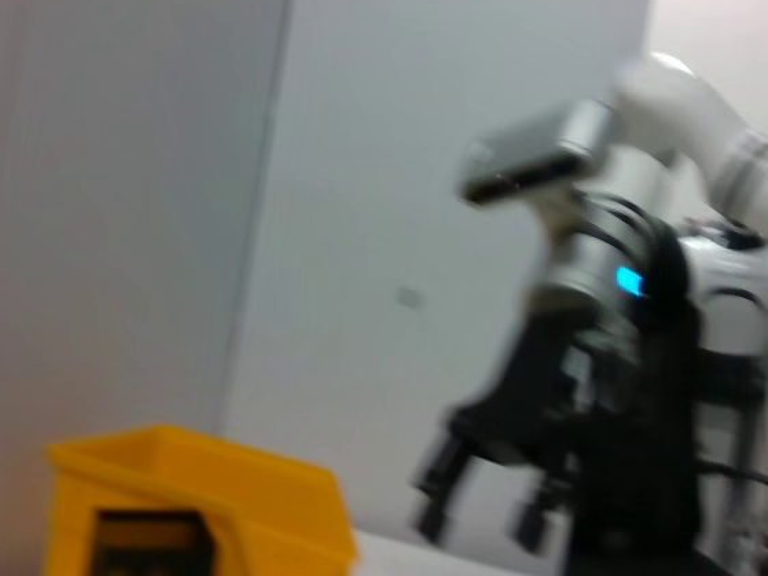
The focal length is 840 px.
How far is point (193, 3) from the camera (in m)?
0.816
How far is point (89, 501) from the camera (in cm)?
63.0
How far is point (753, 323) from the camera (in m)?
2.243
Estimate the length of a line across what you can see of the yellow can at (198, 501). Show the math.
True span: about 22.6 cm
Edges: (51, 501), (342, 501)
Apparent span = 342 - 51 = 291 px
